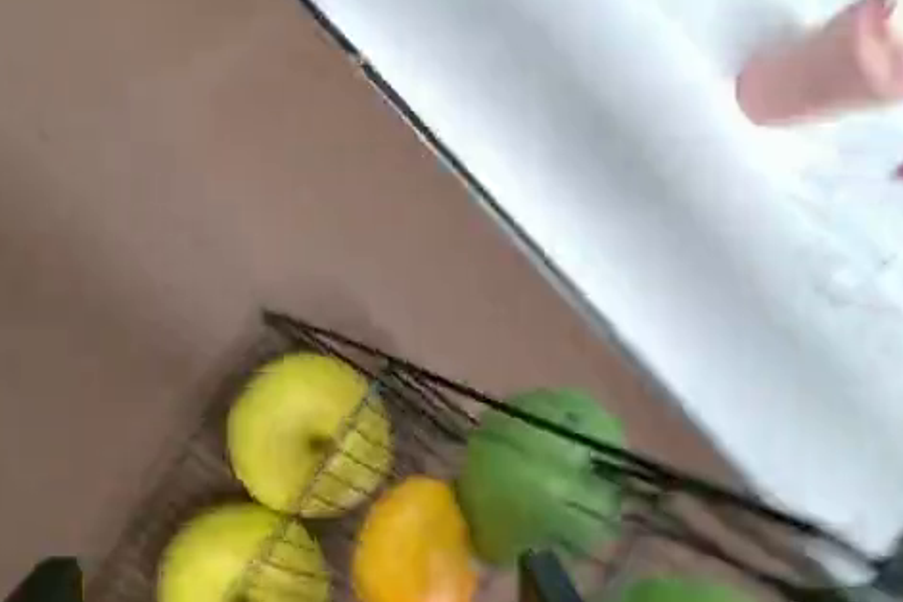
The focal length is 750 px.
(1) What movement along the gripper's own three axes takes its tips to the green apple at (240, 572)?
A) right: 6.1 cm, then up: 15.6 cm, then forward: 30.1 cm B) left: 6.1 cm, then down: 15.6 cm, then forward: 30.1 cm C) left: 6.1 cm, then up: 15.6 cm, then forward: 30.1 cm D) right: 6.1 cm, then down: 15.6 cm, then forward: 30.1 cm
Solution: B
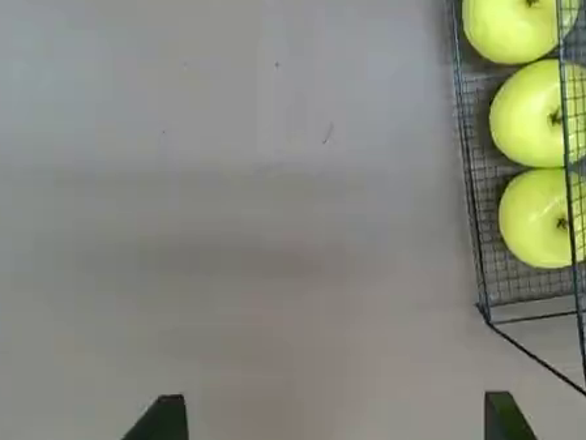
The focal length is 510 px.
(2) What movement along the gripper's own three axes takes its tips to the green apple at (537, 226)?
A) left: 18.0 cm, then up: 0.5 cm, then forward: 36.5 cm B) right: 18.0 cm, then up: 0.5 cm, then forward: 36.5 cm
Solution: B
